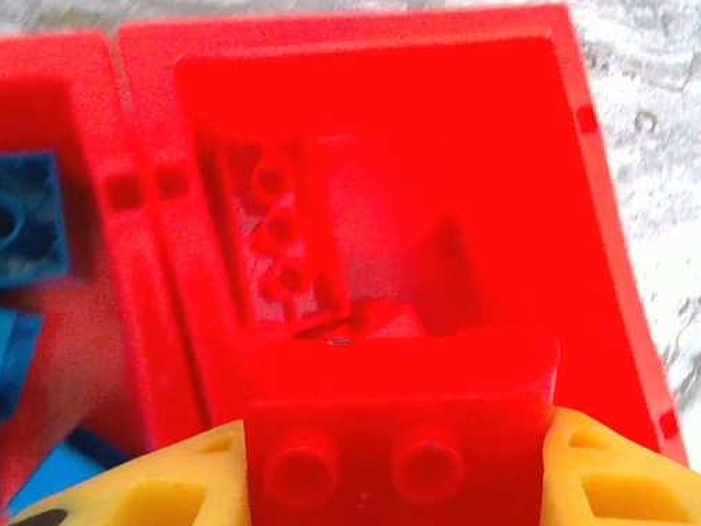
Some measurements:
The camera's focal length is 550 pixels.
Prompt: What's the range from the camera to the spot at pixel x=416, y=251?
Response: 0.211 metres

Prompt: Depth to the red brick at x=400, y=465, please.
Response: 0.070 metres

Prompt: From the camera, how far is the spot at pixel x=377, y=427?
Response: 0.072 metres

